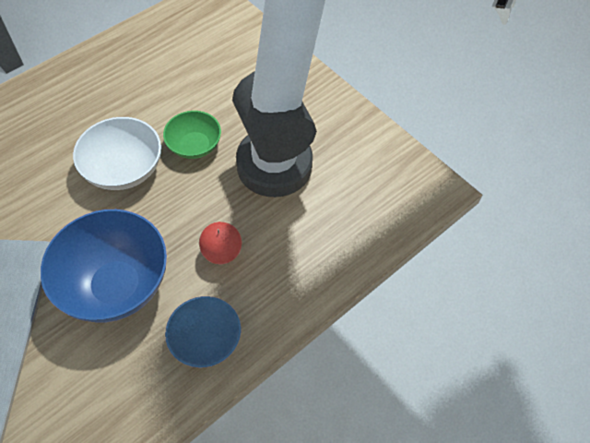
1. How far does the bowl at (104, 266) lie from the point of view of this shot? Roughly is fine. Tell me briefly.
Estimated at 95 centimeters.
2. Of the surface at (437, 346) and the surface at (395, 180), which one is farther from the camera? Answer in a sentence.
The surface at (437, 346) lies farther out.
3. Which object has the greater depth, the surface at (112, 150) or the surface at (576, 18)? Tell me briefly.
The surface at (576, 18), by depth.
